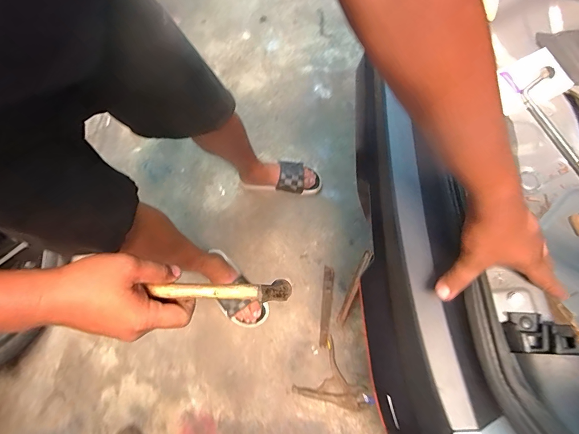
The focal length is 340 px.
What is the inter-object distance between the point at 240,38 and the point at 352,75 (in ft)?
1.693

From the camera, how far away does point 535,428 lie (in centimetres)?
30.0

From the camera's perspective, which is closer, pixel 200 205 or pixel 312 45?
pixel 200 205

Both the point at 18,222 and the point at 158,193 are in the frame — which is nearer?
the point at 18,222

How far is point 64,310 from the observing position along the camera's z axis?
347 millimetres

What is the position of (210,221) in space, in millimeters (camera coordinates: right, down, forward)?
(-268, 17, 1200)

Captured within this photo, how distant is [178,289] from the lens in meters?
0.405

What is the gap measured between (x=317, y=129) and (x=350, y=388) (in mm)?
878

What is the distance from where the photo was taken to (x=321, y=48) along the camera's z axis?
4.545 feet

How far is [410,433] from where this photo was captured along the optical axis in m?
0.460

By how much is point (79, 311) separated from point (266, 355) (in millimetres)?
736

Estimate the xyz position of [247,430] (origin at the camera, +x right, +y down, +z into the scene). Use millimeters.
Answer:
(-110, 579, 935)

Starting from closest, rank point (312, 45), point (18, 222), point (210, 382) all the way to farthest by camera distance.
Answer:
point (18, 222)
point (210, 382)
point (312, 45)

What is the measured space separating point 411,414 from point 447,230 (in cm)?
26.1

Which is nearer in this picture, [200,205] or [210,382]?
[210,382]

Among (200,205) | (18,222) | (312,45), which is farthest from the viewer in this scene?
(312,45)

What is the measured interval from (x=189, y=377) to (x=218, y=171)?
0.667 m

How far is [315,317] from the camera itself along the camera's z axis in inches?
39.97

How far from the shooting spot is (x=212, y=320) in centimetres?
105.8

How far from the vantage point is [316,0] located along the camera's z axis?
144.3 cm

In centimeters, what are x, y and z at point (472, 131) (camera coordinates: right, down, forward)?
(15.3, -7.1, 26.9)

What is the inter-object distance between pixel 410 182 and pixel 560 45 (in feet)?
1.984

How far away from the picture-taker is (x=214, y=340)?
3.423 ft
